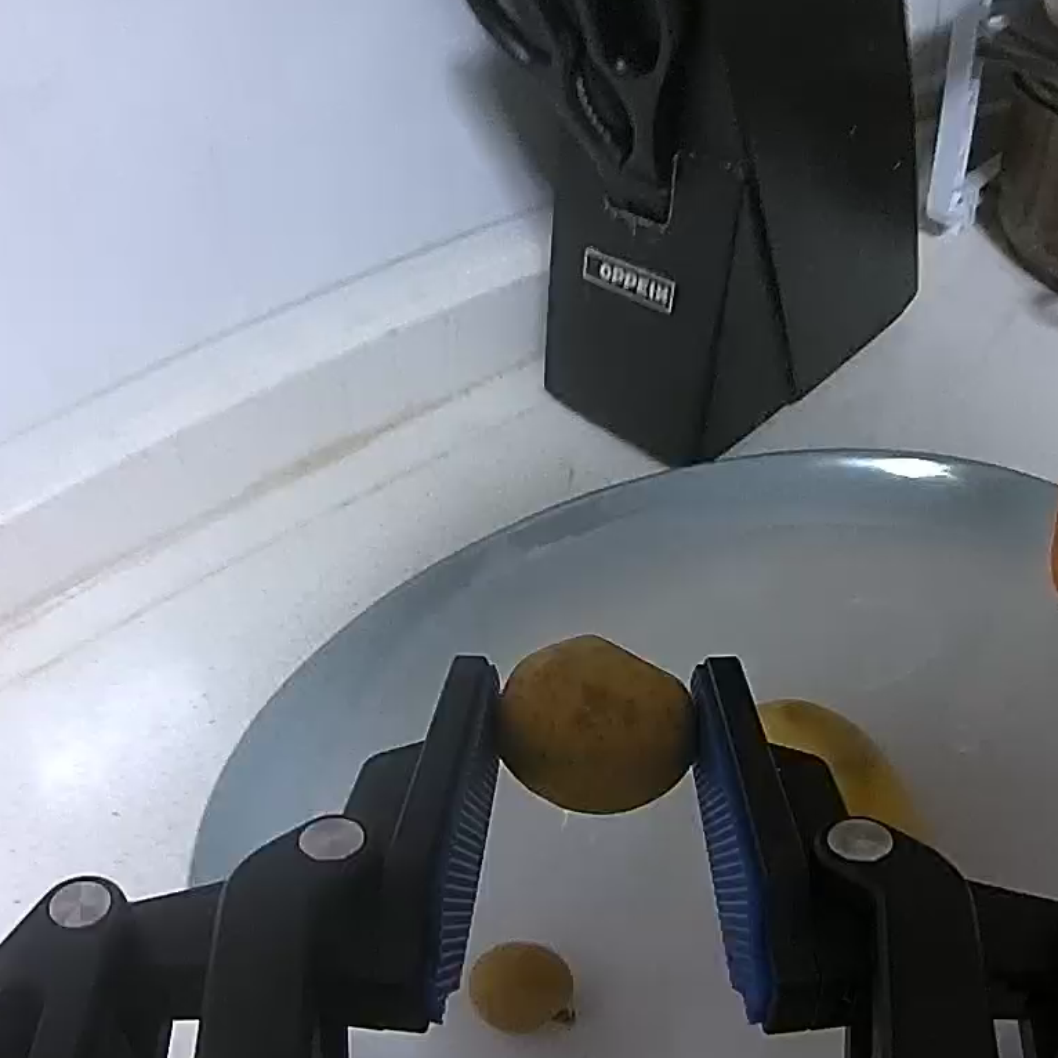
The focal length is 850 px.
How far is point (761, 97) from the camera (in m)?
0.230
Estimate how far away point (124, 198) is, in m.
0.240
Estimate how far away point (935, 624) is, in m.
0.255
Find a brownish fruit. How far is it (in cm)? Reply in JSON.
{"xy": [591, 727], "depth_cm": 10.8}
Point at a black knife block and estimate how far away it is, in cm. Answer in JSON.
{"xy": [691, 322], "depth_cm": 28.2}
